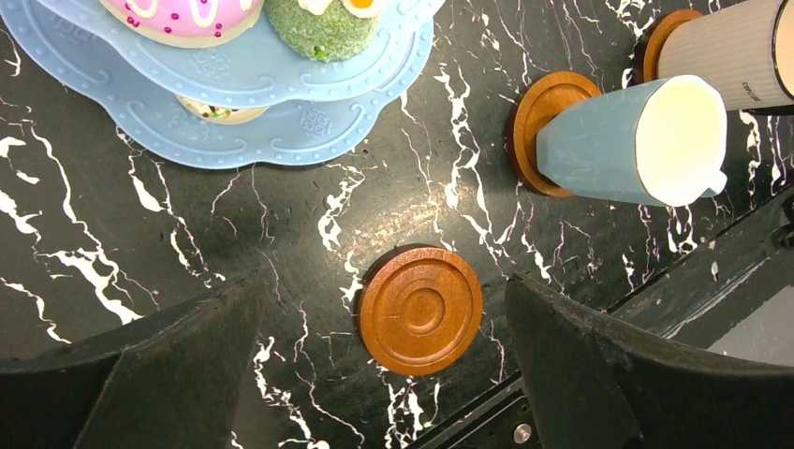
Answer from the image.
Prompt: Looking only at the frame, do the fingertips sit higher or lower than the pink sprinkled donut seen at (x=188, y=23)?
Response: lower

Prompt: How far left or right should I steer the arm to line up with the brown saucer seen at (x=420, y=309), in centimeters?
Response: right: 2.8 cm

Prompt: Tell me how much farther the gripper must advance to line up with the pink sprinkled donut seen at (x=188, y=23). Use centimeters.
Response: 7.2 cm

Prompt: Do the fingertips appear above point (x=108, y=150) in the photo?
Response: no

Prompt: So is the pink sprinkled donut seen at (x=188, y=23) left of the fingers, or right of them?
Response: left

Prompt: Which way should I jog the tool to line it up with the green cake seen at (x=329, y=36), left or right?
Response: left

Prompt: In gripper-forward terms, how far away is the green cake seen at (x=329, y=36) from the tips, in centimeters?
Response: 9.6 cm

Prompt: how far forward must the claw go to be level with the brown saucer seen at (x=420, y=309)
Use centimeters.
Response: 8.3 cm

